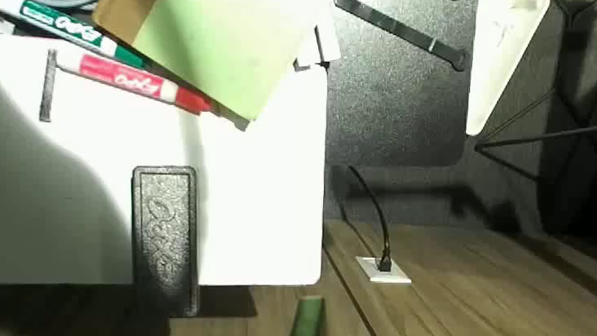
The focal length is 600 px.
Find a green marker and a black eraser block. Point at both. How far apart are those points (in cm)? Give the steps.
Green marker: pixel (59, 24), depth ~ 46.8 cm
Black eraser block: pixel (165, 236), depth ~ 49.3 cm
Gap in the image plane ~ 18.1 cm
Depth gap = 49.3 - 46.8 = 2.5 cm
Straight-line distance = sqrt(gap in the image plane**2 + depth gap**2) = sqrt(18.1**2 + 2.5**2) = 18.3 cm
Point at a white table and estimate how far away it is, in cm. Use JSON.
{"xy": [263, 208], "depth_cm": 52.4}
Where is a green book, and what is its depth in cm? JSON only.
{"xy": [222, 35], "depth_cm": 47.0}
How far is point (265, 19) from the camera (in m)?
0.47
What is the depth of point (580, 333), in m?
0.97
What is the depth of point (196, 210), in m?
0.51
